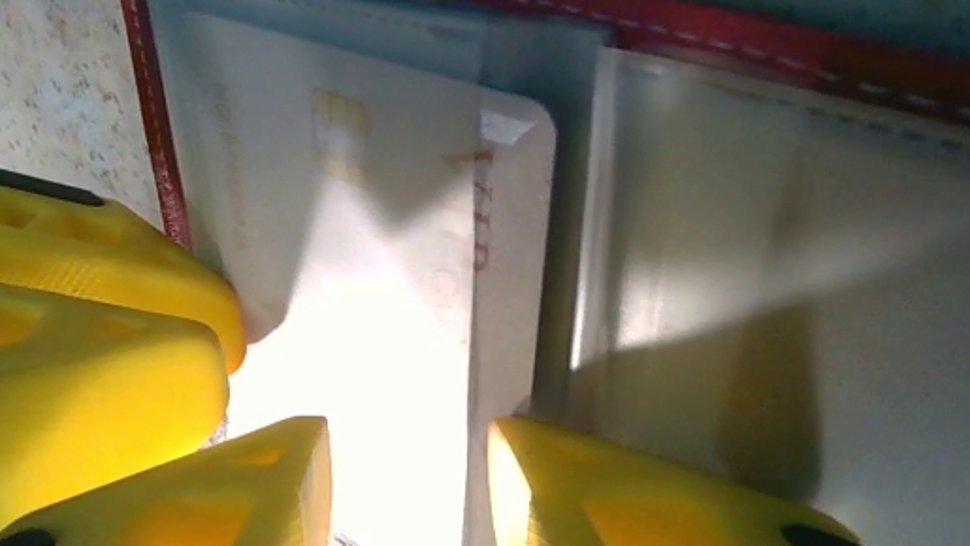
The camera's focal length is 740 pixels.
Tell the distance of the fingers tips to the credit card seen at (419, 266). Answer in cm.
2.4

